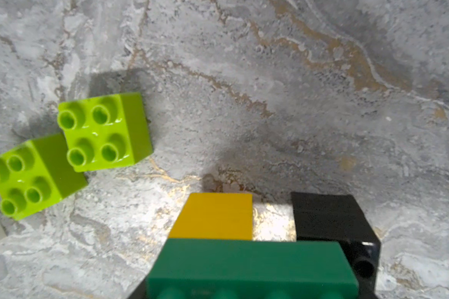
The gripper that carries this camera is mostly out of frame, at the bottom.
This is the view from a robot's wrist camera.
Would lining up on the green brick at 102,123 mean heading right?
Nope

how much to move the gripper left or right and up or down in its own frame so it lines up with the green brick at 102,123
Left 66 mm / up 44 mm

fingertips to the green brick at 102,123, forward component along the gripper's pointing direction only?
39 mm

